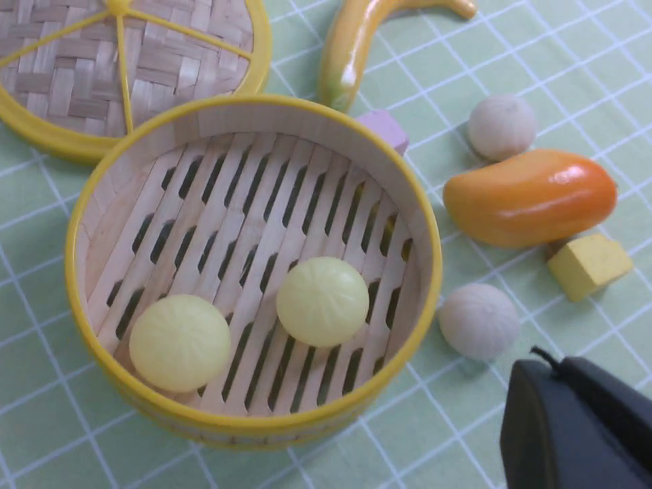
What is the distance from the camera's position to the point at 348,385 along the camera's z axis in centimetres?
37.8

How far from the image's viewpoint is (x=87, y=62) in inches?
17.11

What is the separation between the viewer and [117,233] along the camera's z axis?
0.384 meters

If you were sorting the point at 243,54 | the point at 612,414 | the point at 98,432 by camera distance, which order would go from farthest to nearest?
the point at 243,54, the point at 98,432, the point at 612,414

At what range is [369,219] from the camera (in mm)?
422

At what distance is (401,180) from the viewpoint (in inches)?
15.78

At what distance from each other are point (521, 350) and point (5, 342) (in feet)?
1.101

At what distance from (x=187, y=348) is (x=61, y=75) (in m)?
0.231

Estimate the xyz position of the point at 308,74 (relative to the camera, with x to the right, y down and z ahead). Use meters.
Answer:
(-0.014, -0.138, 0.500)

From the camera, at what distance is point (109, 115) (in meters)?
0.429

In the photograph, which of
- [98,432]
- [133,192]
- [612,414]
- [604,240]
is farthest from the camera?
[604,240]

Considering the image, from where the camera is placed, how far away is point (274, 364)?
36.8cm

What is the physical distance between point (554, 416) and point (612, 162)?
0.464m

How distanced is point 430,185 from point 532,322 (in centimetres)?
12.5

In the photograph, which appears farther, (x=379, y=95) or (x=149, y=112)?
(x=379, y=95)

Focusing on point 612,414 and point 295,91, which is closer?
point 612,414

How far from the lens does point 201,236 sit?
39.6 cm

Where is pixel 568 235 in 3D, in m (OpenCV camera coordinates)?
(0.173, -0.006, 0.444)

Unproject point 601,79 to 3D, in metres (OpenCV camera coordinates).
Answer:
(0.238, -0.143, 0.541)

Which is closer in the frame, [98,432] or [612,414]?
[612,414]

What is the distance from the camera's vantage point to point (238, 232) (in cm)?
40.1

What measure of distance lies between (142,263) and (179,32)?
18.5 centimetres

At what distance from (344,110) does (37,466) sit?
32.2 cm
